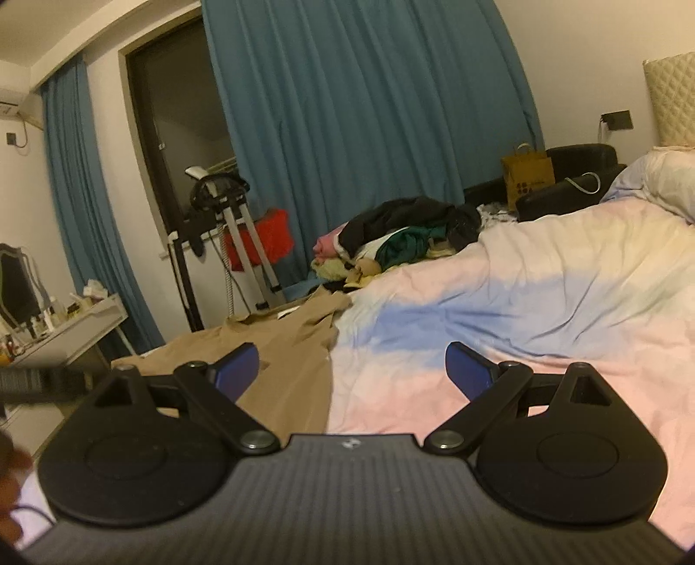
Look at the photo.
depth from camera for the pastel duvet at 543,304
0.41 m from the camera.
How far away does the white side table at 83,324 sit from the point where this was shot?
The white side table at 83,324 sits about 1.22 m away.
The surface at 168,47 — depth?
1.49 m from the camera.
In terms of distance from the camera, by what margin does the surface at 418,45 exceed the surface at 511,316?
by 0.99 m
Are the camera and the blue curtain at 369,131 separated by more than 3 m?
Nope.
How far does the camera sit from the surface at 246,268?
Depth: 1.16 m.
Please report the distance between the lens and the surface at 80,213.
The surface at 80,213 sits about 1.57 m away.
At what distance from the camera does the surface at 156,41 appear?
Close to 1.44 m.
